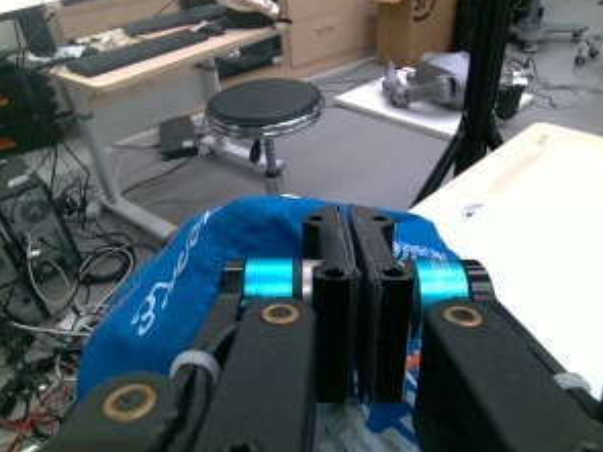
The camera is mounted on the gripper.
### For pixel x=334, y=164 and pixel x=27, y=199, how much farther from the camera is the first?
0.64 meters

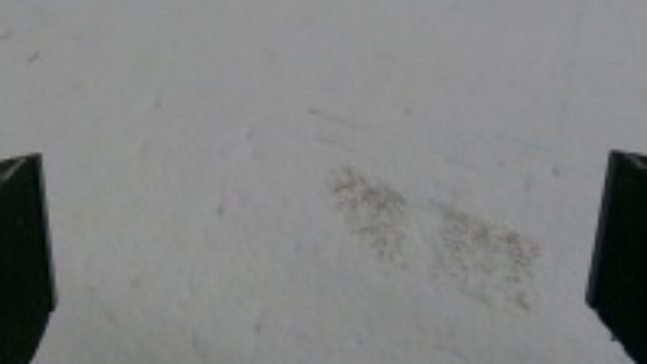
### For pixel x=450, y=131 and pixel x=151, y=300, how much farther from the camera is the first?
0.05 meters

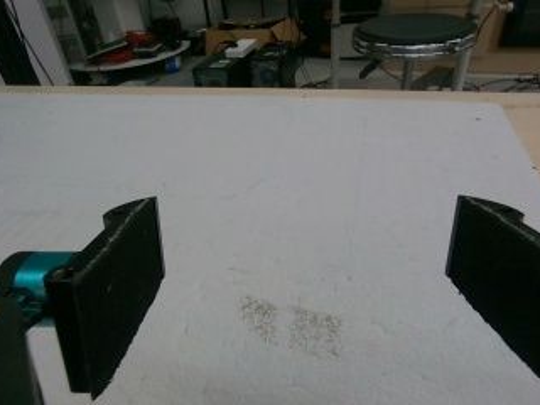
### For pixel x=414, y=34 and pixel x=178, y=102, how much farther from the camera is the first?
0.48 meters

